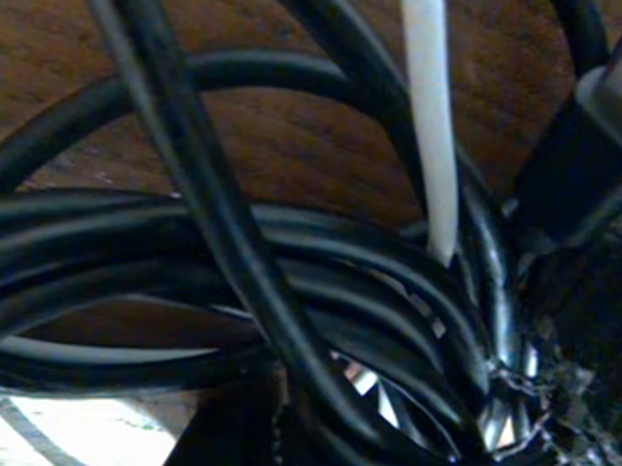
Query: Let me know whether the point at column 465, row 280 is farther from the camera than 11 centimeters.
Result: No.
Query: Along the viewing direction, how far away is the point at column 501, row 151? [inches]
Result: 3.5
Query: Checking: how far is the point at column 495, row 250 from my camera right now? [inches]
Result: 3.2
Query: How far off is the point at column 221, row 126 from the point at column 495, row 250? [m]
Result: 0.040
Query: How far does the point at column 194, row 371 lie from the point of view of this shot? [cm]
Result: 8.0
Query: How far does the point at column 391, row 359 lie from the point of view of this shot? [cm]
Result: 7.9
